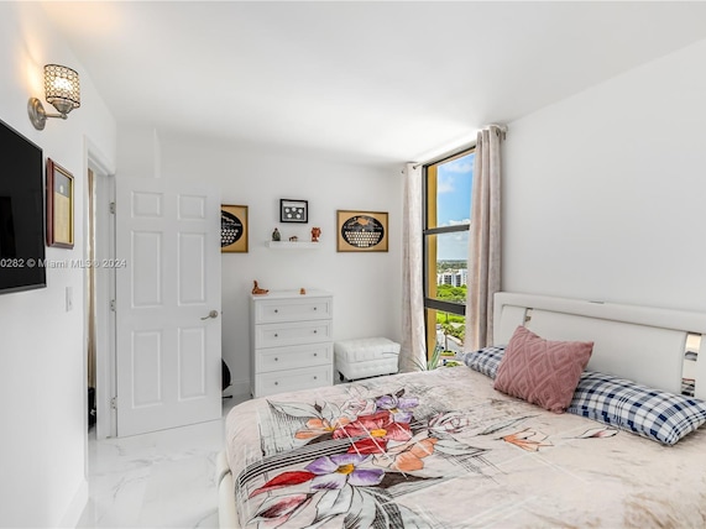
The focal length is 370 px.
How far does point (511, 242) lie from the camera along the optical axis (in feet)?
9.35

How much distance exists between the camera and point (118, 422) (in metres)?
2.86

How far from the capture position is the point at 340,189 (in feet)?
13.6

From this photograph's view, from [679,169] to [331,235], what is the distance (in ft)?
9.79

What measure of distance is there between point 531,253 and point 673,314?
1006 millimetres

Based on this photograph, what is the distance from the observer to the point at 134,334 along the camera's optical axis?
115 inches

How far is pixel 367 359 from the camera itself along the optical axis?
150 inches

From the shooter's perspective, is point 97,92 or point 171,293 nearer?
point 97,92

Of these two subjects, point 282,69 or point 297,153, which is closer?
point 282,69

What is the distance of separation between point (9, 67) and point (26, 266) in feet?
2.32

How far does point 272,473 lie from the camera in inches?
50.5

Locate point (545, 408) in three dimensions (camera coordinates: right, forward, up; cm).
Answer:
(98, 182, -73)

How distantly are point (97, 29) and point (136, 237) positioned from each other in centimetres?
156

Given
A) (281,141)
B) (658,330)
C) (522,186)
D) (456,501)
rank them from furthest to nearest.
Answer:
(281,141) > (522,186) > (658,330) > (456,501)

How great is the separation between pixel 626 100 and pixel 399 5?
4.89 ft

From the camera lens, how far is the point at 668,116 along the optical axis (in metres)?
1.90

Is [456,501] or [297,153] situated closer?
[456,501]

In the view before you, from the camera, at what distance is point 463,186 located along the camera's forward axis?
141 inches

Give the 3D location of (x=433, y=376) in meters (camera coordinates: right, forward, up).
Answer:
(0.52, 2.33, -0.72)

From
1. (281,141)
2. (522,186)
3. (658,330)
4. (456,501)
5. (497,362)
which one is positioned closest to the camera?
(456,501)

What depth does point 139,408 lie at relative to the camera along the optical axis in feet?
9.56

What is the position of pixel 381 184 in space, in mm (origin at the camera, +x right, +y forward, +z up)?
(344, 4351, 951)

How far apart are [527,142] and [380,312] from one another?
2456mm
